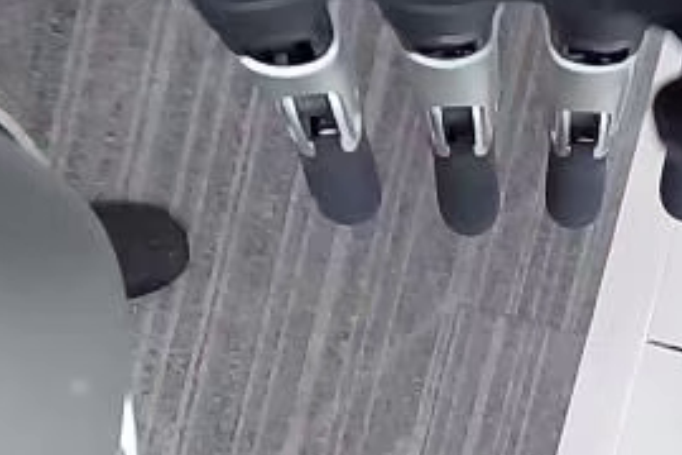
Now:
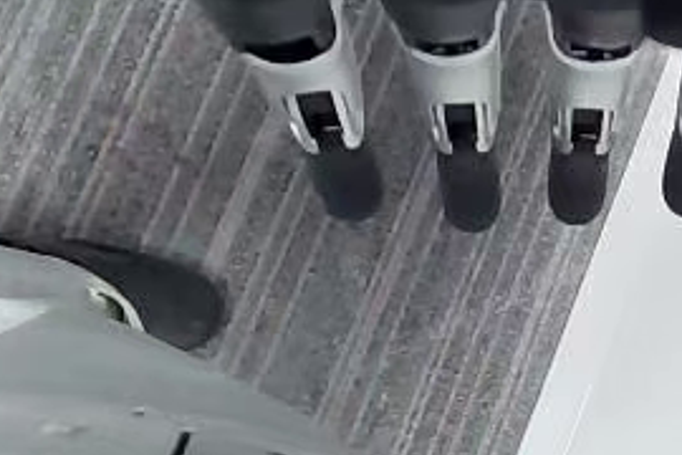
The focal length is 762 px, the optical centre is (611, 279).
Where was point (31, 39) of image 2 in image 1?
out of view
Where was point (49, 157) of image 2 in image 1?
hidden
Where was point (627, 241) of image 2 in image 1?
out of view
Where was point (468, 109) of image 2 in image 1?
on the gripper
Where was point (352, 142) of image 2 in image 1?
on the gripper
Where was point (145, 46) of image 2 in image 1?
out of view
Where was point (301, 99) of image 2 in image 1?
on the gripper
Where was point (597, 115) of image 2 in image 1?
on the gripper
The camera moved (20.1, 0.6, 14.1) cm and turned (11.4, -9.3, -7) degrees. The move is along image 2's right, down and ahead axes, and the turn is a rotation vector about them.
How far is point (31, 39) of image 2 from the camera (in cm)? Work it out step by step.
In image 1: out of view, so can't triangulate
Depth by eye ≈ 46.5 cm
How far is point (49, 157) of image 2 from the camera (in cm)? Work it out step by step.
In image 1: hidden, so can't triangulate
Depth by eye ≈ 47.3 cm
